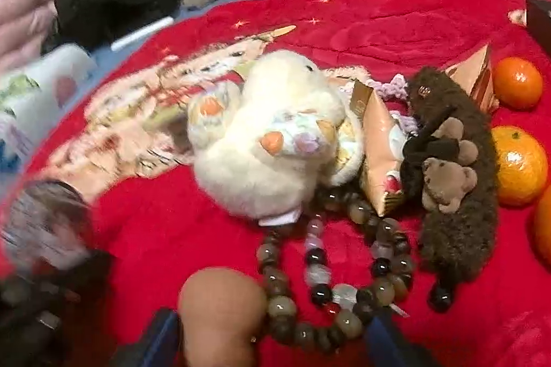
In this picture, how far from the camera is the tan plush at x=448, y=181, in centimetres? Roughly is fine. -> About 10 centimetres from the camera.
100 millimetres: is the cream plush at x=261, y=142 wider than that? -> no
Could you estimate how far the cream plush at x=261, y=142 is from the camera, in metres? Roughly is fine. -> Estimated at 0.12 metres.
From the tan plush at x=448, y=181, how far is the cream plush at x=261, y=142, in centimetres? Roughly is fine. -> My estimate is 7 centimetres.
